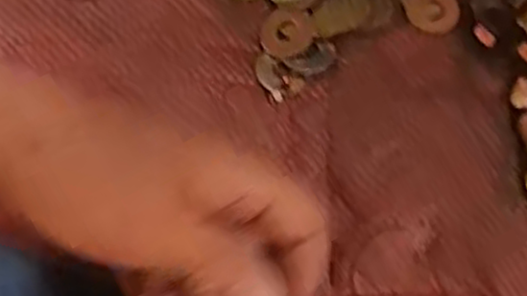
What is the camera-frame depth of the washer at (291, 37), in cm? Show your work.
Opposite edges: (259, 34), (317, 34)
Real size across the line of sight: about 2.6 cm
Size in the image = 317 - 259 = 58 px
Focal length: about 750 px
Distance from the camera = focal length * real size / size in the image = 750 * 2.6 / 58 = 33.6 cm
